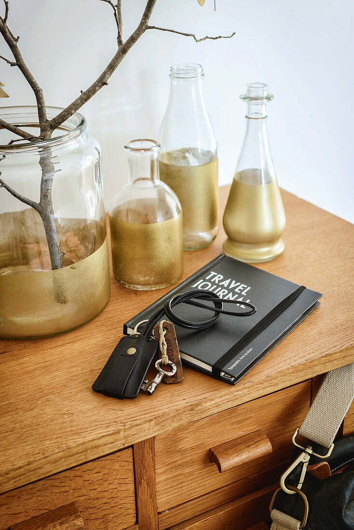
object width the black travel journal (mm):
120
measured depth of the brown fabric key fob (mm):
688
